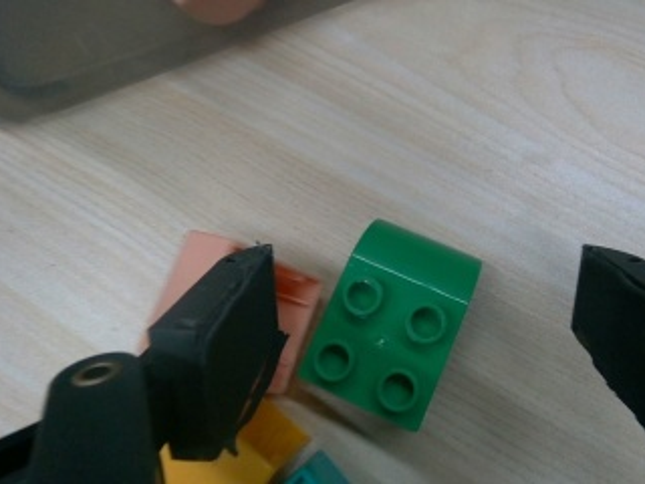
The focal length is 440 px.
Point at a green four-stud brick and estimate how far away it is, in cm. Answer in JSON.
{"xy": [394, 325], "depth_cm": 10.5}
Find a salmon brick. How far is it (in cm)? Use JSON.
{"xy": [194, 261], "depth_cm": 9.9}
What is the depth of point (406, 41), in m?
0.148
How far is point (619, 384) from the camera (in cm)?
7.9
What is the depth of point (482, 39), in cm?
14.6
